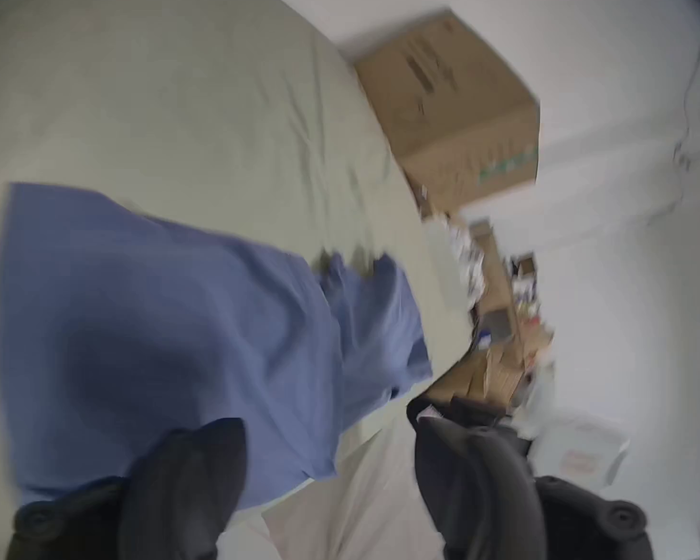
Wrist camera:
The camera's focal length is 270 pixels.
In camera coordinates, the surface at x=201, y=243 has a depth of 16.5 centimeters.
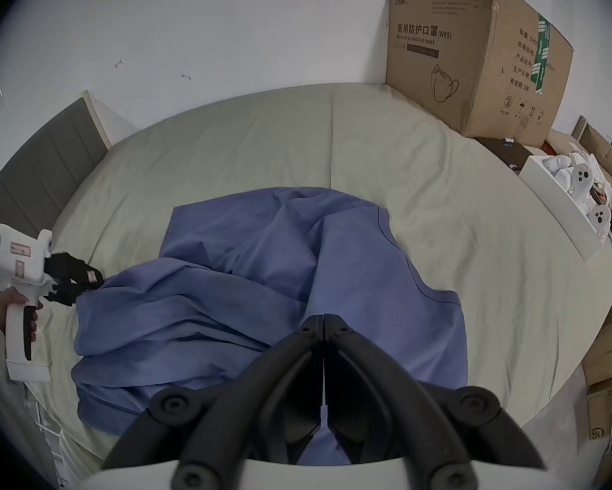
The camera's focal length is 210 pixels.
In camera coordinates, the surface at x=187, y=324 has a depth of 21.1 centimeters.
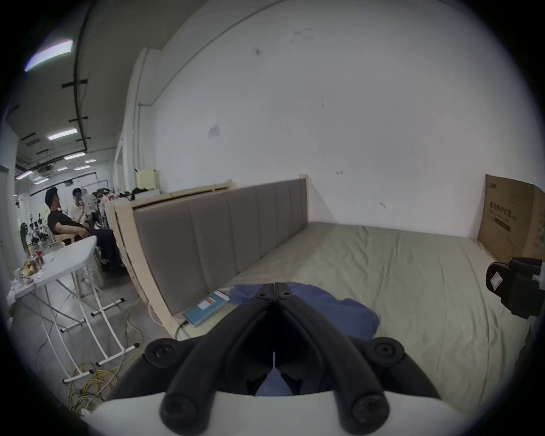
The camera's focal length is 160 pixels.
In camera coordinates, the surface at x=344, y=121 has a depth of 95.7 centimeters.
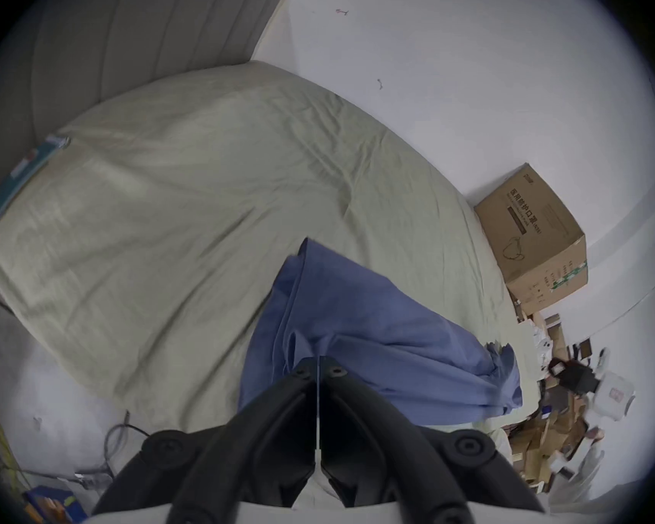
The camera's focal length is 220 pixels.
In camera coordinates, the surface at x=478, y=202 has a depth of 117.1 centimeters.
